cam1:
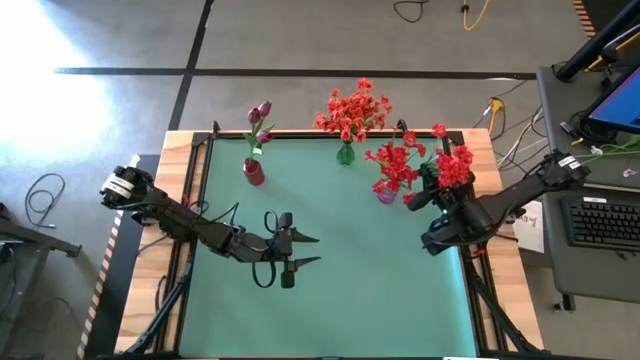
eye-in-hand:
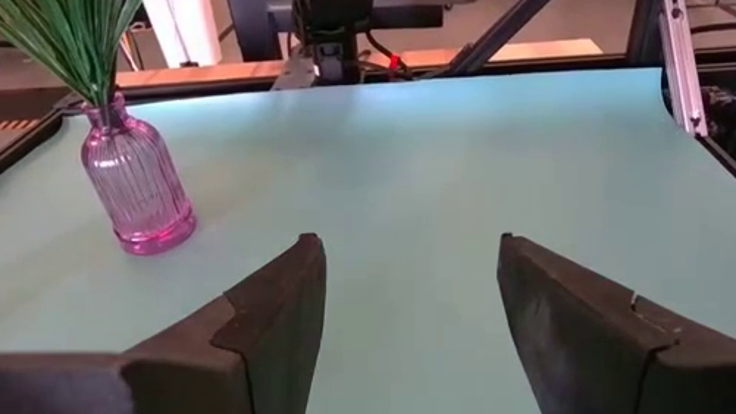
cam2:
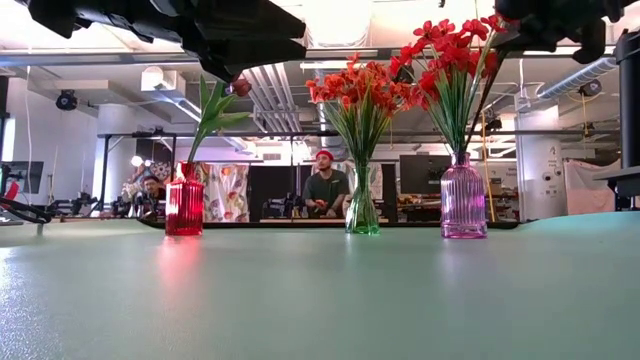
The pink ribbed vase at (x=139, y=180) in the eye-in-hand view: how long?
~11.1cm
